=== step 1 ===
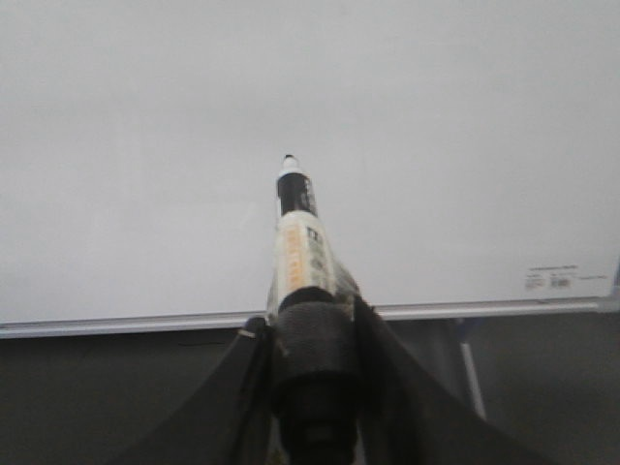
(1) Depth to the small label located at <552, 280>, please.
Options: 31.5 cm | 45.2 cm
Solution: 45.2 cm
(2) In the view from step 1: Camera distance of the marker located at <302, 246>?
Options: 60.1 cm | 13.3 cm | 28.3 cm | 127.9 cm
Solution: 13.3 cm
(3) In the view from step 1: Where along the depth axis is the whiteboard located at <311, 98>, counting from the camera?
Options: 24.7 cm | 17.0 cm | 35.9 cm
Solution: 35.9 cm
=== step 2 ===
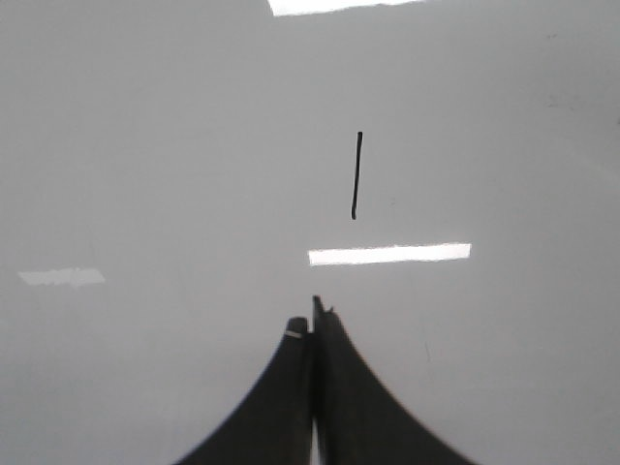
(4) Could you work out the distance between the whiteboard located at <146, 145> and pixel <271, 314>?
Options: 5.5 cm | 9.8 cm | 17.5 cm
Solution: 17.5 cm
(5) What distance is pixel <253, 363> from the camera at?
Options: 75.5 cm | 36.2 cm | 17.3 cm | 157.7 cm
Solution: 36.2 cm
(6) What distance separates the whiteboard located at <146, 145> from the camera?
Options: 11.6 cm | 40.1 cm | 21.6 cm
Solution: 40.1 cm
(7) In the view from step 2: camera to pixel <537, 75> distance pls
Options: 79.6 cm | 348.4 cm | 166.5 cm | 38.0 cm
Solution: 38.0 cm
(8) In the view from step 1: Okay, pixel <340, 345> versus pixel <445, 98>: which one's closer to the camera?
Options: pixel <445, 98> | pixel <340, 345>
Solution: pixel <340, 345>
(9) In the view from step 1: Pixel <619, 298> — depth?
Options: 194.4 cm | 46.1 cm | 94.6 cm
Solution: 46.1 cm
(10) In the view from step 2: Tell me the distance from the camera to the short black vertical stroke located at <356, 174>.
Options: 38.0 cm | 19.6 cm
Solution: 38.0 cm
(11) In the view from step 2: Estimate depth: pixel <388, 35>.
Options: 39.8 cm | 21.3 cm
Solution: 39.8 cm
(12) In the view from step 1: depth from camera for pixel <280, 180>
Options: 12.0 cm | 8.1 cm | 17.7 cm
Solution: 17.7 cm
